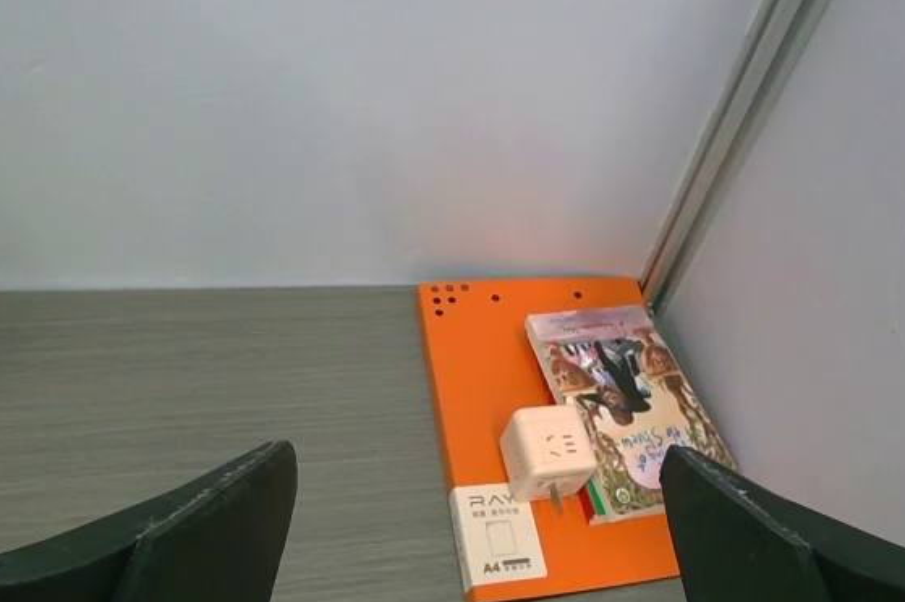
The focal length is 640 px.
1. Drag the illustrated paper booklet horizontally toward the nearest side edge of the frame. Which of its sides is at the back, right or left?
Left.
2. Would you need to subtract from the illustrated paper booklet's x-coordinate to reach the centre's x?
Yes.
